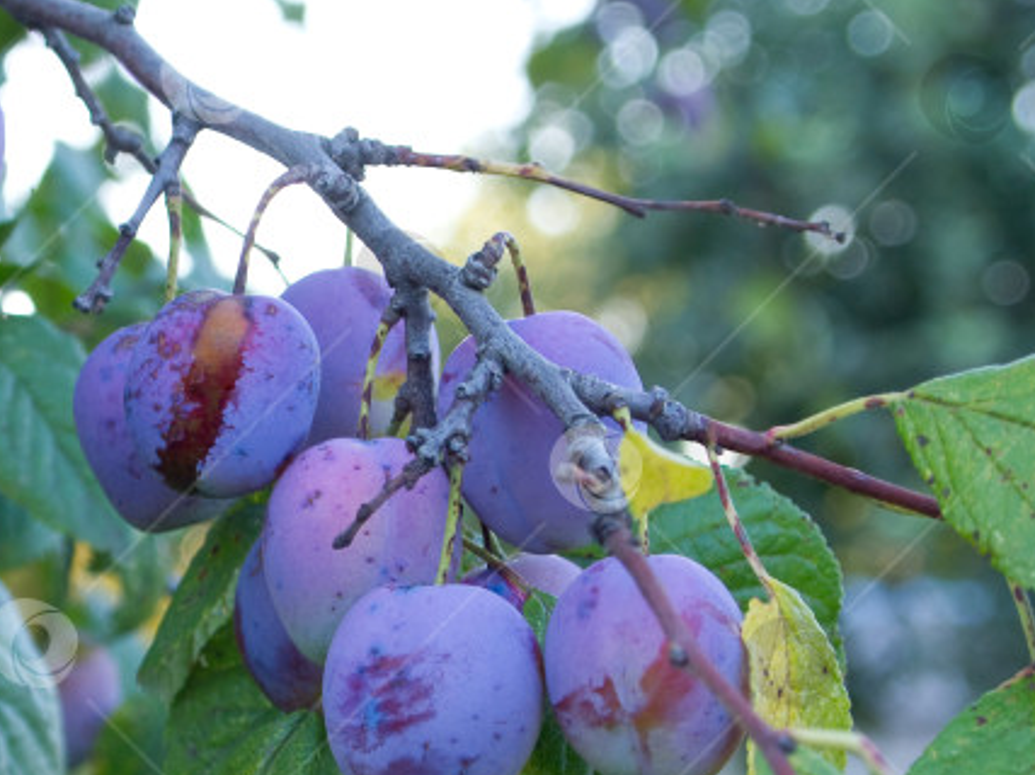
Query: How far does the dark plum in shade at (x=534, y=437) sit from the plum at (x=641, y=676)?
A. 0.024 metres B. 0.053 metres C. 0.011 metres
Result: B
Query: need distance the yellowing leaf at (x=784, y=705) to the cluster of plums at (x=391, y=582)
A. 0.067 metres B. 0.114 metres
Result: A
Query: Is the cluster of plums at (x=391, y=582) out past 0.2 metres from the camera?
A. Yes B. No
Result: A
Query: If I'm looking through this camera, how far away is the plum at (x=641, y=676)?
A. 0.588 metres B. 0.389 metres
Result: B
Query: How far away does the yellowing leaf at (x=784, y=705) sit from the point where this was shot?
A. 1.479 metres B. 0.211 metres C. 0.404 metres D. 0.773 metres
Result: C
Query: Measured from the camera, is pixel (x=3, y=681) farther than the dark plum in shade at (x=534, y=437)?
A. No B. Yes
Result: B
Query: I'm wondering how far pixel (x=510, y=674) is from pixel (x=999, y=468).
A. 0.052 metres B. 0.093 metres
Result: B
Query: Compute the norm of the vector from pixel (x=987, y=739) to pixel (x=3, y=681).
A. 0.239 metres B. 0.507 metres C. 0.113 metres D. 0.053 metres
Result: A
